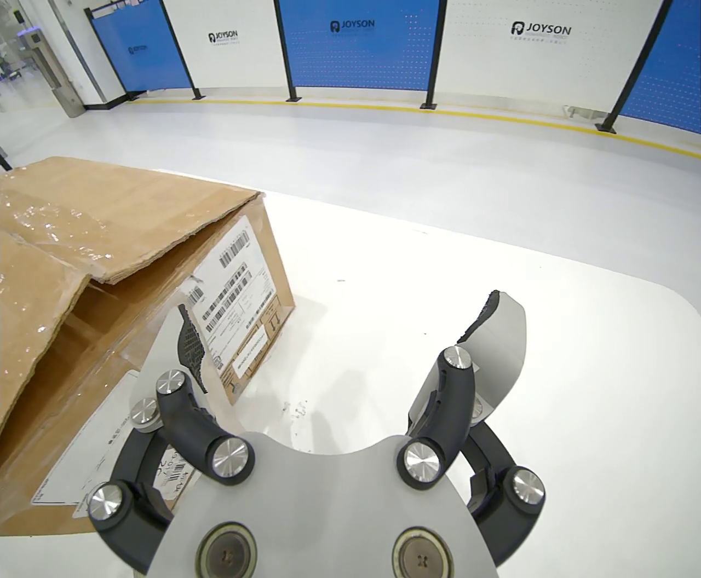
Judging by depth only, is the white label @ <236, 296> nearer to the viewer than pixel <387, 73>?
Yes.

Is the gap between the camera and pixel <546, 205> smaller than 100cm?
No.

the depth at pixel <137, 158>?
About 2.221m.

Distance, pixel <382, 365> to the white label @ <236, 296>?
About 0.162m.

